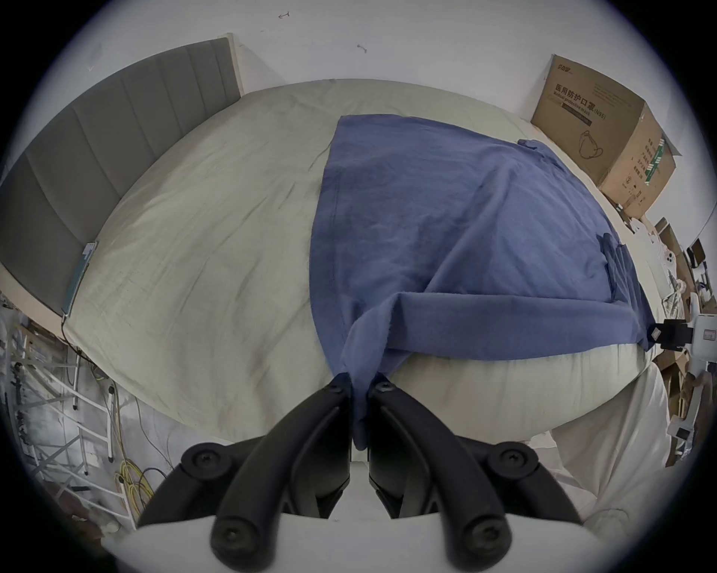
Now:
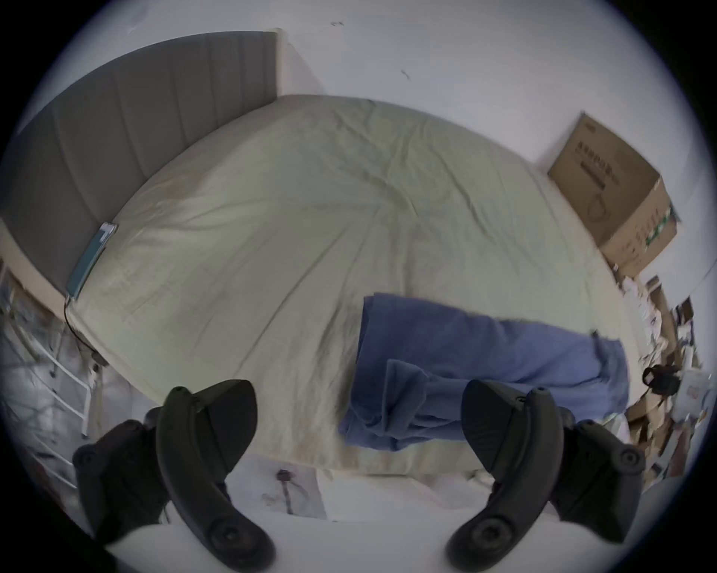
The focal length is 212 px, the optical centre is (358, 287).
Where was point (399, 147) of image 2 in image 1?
[351, 109]
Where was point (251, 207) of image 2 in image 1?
[200, 190]
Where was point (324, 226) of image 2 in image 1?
[259, 188]
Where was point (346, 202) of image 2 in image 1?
[285, 163]
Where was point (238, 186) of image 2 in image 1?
[191, 177]
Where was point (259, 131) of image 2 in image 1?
[218, 128]
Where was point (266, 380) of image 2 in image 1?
[197, 340]
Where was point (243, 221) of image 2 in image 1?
[191, 204]
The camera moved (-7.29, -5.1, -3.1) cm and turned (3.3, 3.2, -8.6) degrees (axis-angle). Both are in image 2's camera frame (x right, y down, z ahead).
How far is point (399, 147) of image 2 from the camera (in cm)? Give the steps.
Same point in image 1: (351, 109)
Lens distortion: too large to triangulate
Depth ≈ 41.7 cm
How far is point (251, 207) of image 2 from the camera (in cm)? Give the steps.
Same point in image 1: (200, 190)
Lens distortion: too large to triangulate
Depth ≈ 26.0 cm
